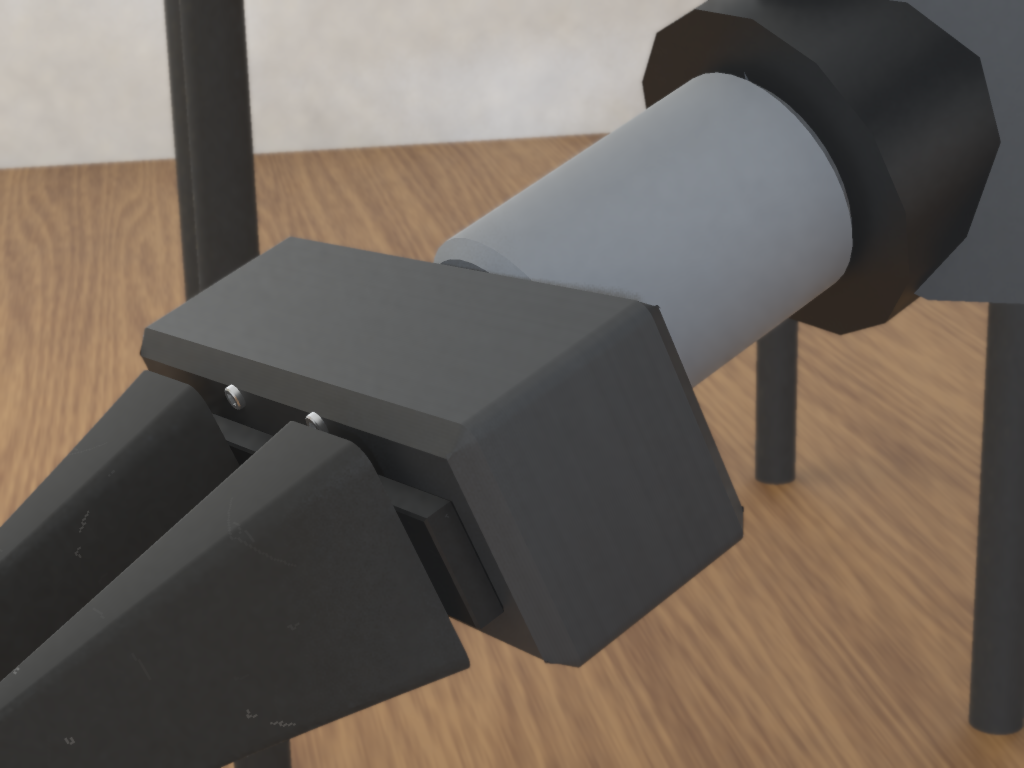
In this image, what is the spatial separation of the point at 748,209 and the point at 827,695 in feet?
2.467

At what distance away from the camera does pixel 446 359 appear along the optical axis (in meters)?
0.354

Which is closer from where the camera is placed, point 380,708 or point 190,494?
point 190,494

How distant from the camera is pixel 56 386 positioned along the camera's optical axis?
66.14 inches

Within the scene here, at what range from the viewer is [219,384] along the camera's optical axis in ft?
1.318

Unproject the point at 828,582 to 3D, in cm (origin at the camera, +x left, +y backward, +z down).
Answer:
(-19.3, -126.3, 12.1)

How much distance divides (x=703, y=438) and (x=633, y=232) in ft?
0.191

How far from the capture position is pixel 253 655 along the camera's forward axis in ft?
1.128

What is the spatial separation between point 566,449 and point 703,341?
0.244 ft

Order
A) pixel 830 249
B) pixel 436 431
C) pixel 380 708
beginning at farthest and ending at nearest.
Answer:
pixel 380 708, pixel 830 249, pixel 436 431

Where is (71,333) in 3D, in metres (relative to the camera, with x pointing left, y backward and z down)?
(0.388, -1.827, -0.044)

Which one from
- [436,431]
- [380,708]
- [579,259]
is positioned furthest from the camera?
[380,708]

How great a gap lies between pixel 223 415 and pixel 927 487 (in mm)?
1061

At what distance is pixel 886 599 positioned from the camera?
1237 mm

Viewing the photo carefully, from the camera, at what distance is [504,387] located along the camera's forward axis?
1.096 feet

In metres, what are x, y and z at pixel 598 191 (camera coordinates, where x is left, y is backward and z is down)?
(-0.017, -0.400, -0.037)

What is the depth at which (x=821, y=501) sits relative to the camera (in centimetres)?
139.3

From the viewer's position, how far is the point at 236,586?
33.9cm

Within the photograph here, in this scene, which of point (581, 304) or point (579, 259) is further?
point (579, 259)

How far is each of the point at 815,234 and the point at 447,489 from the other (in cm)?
11.4

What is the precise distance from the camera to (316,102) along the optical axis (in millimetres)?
2580

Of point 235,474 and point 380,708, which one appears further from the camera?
point 380,708

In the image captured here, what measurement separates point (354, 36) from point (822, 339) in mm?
1008
